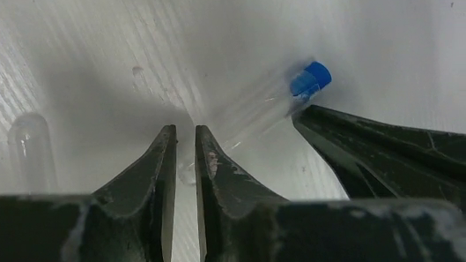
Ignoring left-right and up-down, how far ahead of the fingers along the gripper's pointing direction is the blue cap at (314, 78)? 27mm in the pointing direction.
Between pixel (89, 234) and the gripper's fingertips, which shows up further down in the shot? Pixel (89, 234) is further down in the shot.
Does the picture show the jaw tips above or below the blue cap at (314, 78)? In the picture, the jaw tips are below the blue cap at (314, 78).
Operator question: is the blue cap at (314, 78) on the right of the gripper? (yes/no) yes
